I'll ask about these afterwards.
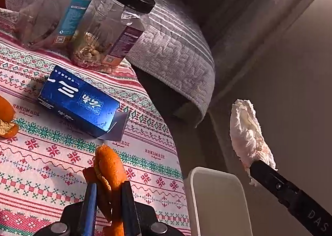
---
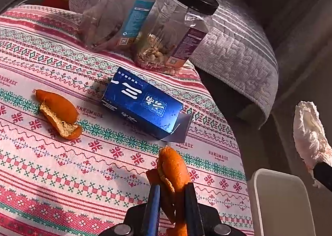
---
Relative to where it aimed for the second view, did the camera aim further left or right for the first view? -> right
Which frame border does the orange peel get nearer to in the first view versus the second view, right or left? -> left
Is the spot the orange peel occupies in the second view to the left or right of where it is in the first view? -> right
